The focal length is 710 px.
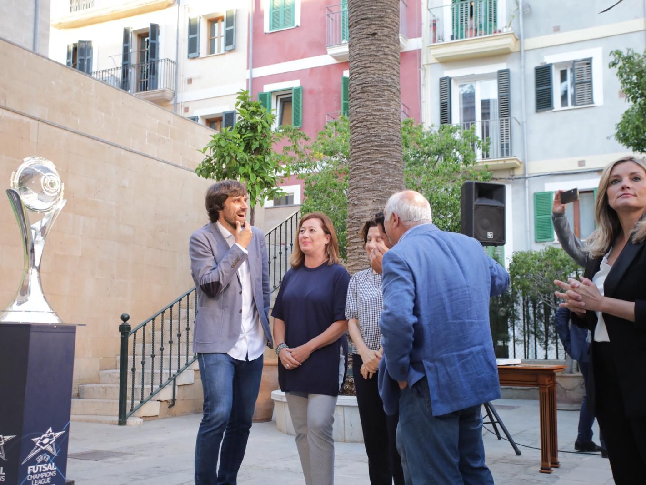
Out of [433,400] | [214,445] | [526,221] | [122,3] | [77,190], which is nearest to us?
[433,400]

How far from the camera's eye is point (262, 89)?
890 inches

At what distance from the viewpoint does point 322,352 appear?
4.25m

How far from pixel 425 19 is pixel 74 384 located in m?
15.1

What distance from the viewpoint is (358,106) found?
858cm

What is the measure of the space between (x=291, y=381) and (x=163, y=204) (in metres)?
8.41

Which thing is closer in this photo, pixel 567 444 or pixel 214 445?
pixel 214 445

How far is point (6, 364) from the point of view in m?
3.81

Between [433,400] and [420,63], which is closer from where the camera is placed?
[433,400]

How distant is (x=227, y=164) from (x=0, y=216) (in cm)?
331

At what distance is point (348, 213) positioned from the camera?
831 cm

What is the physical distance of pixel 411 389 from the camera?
10.3ft

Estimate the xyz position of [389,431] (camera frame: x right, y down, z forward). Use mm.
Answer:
(394, 1119, 4229)

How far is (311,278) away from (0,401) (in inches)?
74.1

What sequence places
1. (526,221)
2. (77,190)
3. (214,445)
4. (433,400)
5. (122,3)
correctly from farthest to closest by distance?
(122,3) → (526,221) → (77,190) → (214,445) → (433,400)

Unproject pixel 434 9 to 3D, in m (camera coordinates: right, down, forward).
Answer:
(3.24, -6.76, 20.71)

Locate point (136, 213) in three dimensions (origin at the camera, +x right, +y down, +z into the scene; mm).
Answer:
(-3022, -474, 11490)

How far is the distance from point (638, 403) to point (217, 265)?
2.40 m

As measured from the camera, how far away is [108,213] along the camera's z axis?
10.9 m

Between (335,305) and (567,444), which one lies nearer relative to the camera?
(335,305)

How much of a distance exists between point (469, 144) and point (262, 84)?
8351 mm

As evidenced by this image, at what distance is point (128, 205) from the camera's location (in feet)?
37.3

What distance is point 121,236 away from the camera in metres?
11.1
